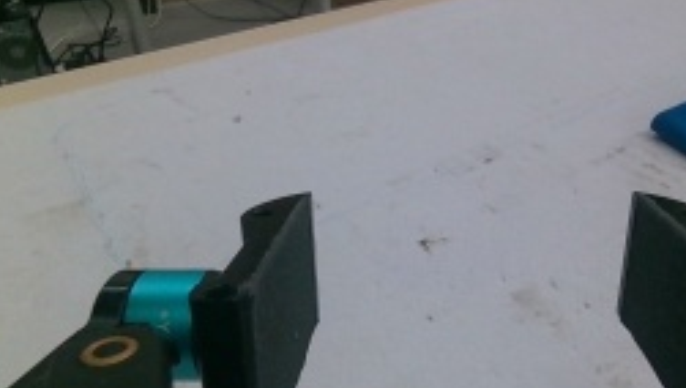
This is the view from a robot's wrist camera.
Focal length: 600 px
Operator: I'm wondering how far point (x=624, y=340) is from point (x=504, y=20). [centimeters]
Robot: Around 32.6 centimetres.
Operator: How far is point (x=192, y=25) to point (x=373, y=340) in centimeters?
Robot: About 217.5 centimetres, straight-line.
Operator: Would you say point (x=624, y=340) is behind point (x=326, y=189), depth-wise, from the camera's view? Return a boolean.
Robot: False
